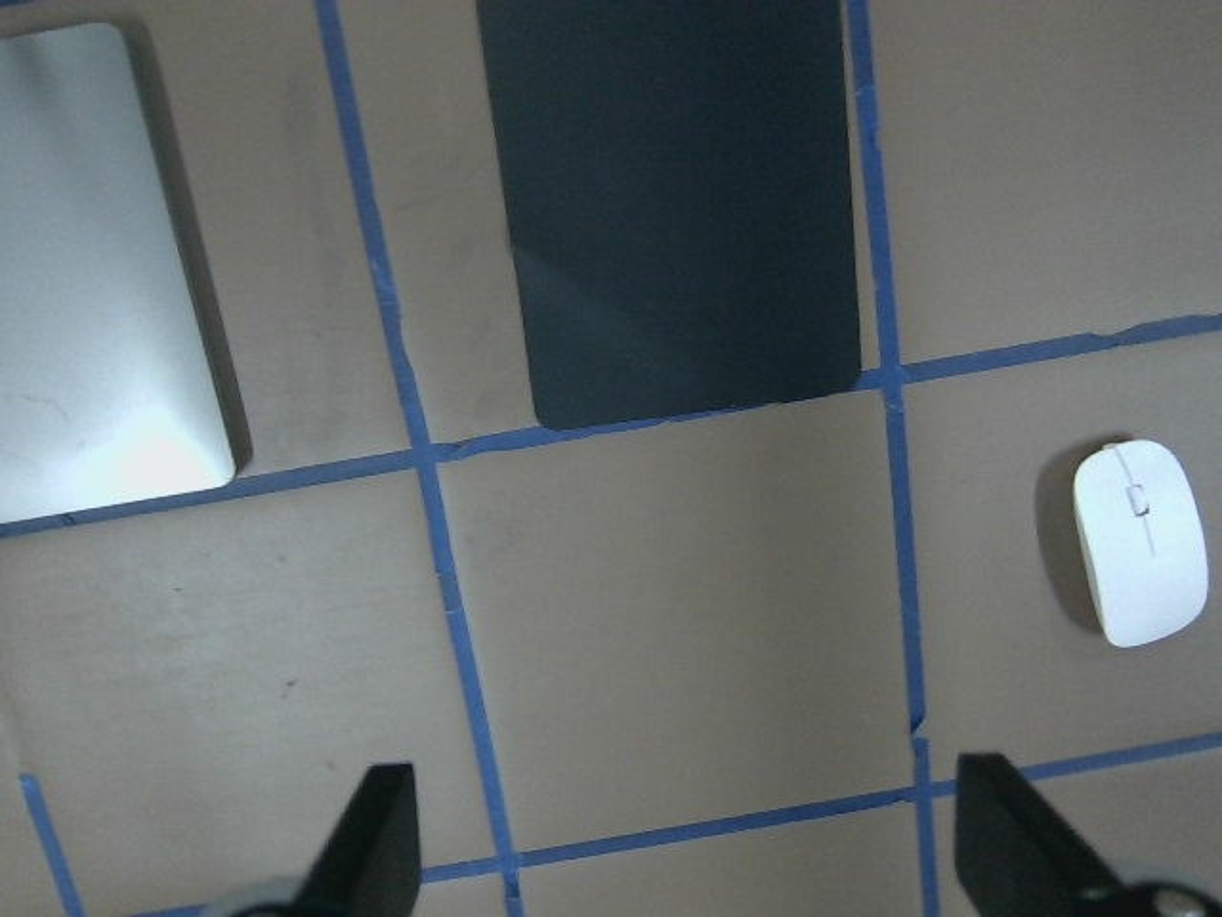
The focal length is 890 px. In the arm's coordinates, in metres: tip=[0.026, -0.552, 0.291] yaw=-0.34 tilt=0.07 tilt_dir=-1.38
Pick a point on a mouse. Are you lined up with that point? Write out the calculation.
Mouse: at (1135, 505)
Where the gripper would land: (620, 475)
Offset right in the picture ≈ 0.258 m
Offset up in the picture ≈ -0.020 m
Picture right, in the arm's axes = (cos(yaw), sin(yaw)) = (cos(-0.34), sin(-0.34)) = (0.943, -0.333)
Picture up, in the arm's axes = (-sin(yaw), cos(yaw)) = (0.333, 0.943)
Move = offset right * picture right + offset up * picture up = 0.258 * (0.943, -0.333) + (-0.020) * (0.333, 0.943) = (0.237, -0.105) m
Goal = tip + move = (0.026, -0.552) + (0.237, -0.105) = (0.263, -0.657) m
Distance to move = sqrt(0.237^2 + (-0.105)^2) = 0.259 m
Lined up (within 0.02 m)? 0.259 >= 0.02, so no
